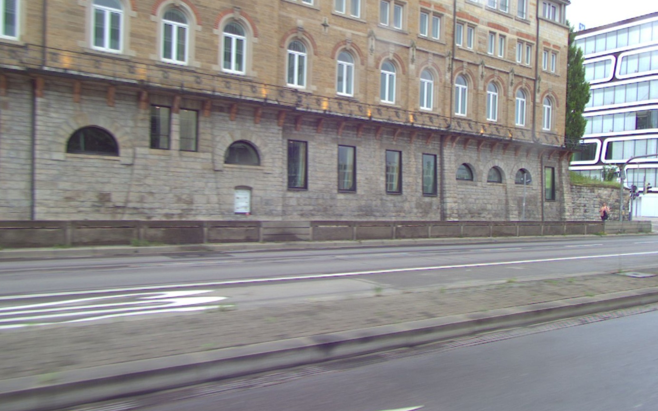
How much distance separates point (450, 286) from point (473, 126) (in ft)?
78.0

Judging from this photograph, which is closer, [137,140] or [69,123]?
[69,123]

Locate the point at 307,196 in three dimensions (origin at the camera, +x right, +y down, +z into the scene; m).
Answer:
(-1.09, -0.43, 22.92)

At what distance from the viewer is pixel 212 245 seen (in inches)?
628

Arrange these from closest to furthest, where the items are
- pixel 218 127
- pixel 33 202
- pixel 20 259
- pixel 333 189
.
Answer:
pixel 20 259 → pixel 33 202 → pixel 218 127 → pixel 333 189

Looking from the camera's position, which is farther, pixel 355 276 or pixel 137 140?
pixel 137 140

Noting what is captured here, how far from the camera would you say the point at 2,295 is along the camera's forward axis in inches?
286

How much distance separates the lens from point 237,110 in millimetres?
20489

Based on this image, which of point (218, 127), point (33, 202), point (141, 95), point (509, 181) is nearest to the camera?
point (33, 202)

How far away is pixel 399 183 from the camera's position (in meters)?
26.2

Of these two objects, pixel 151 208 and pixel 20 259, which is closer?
pixel 20 259

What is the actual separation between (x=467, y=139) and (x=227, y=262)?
20.6 m

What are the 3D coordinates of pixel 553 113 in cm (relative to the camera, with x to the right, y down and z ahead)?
(1604, -632, 3400)

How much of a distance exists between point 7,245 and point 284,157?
11949mm

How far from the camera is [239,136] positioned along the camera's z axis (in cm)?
2043

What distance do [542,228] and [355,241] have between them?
13.3 meters

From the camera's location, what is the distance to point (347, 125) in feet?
79.7

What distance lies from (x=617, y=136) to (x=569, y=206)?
3633cm

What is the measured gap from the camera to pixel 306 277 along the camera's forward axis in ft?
32.0

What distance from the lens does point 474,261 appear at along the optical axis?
13330 mm

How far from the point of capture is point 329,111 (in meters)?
23.8

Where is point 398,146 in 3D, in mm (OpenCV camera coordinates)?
(3826, -3155, 26137)

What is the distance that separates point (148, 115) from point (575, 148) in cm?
2913
